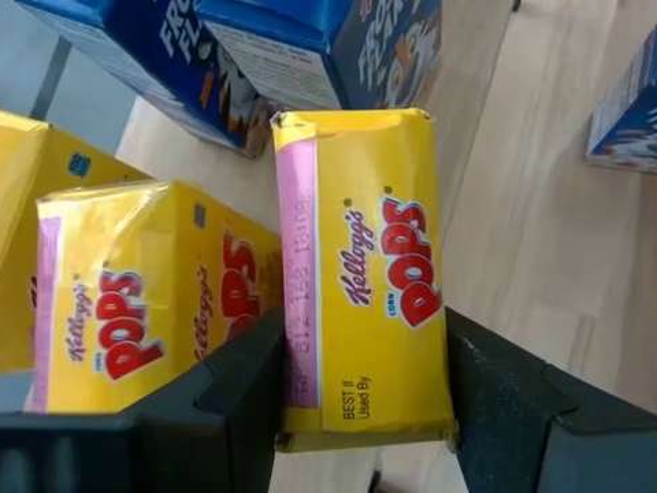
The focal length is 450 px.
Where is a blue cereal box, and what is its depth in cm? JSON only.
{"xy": [336, 54], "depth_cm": 11.3}
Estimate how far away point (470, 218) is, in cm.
35.2
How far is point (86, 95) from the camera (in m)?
1.568
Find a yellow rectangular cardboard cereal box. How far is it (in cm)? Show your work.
Location: (366, 329)
Edges: (285, 281), (439, 275)
Size in the image = √((439 - 285)² + (281 - 275)²) = 154 px
Real size ≈ 3.1 cm
Depth = focal length · real size / size in the image = 450 · 3.1 / 154 = 9.1 cm
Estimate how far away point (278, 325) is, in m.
0.092
